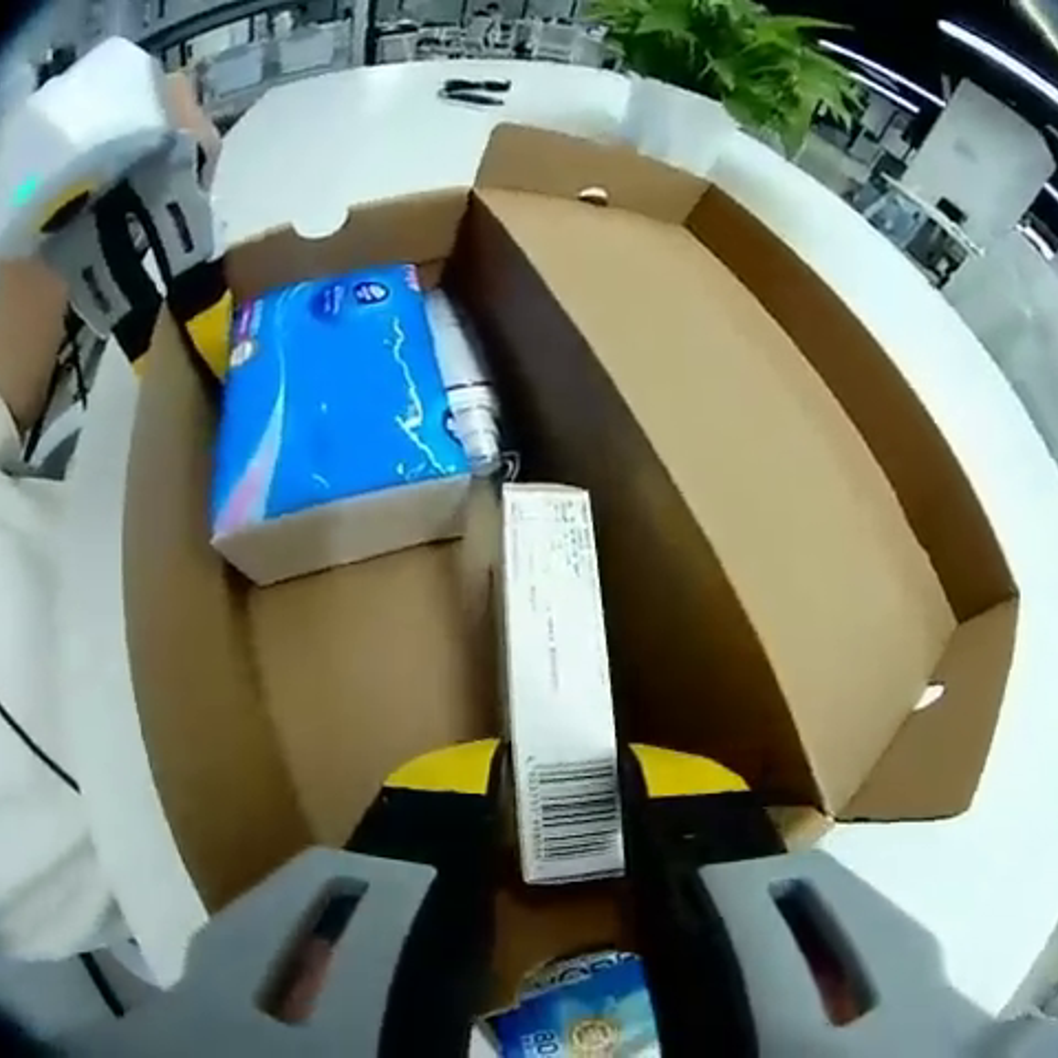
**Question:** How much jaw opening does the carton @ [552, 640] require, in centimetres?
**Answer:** 3.0 centimetres.

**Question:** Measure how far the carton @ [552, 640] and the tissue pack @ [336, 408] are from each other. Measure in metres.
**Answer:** 0.113 metres.

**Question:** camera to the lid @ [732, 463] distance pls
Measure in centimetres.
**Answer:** 13.5 centimetres.

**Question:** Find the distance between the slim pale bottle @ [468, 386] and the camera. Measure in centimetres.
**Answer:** 19.9 centimetres.

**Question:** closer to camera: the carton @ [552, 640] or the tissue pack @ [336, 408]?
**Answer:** The carton.

